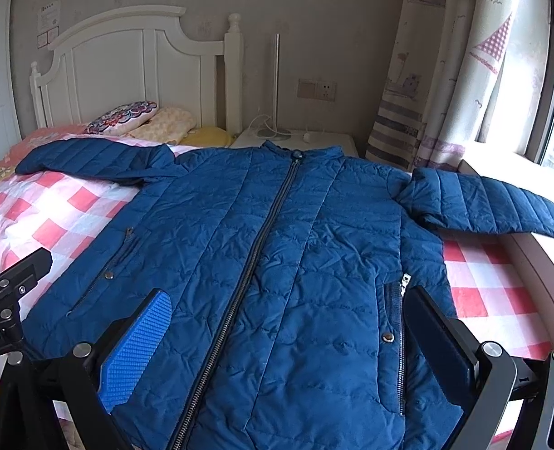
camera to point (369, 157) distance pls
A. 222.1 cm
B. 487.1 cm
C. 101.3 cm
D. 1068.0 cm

C. 101.3 cm

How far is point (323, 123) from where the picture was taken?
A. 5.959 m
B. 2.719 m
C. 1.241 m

C. 1.241 m

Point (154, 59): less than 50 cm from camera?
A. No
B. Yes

A. No

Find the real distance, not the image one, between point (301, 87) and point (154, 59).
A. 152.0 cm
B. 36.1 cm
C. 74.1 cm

C. 74.1 cm

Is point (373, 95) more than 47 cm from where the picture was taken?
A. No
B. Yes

B. Yes

